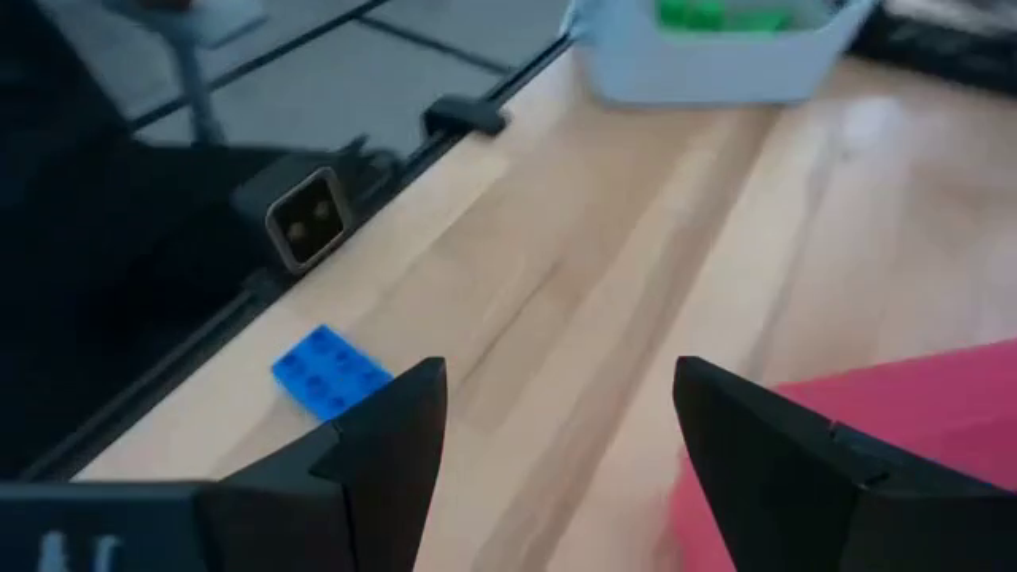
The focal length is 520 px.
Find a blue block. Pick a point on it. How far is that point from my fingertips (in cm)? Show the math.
Where the fingertips would meet: pixel (561, 377), depth ~ 10.9 cm
Blue block: pixel (329, 375), depth ~ 23.4 cm
Forward = object depth - fingertip depth = 23.4 - 10.9 = 12.5 cm
Right of the fingertips ~ -9.3 cm
Down from the fingertips ~ 2.1 cm
Straight-line distance = sqrt(forward**2 + right**2 + down**2) = sqrt(12.5**2 + (-9.3)**2 + 2.1**2) = 15.7 cm
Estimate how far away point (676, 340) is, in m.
0.27
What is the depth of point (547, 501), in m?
0.22
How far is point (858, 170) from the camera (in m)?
0.36
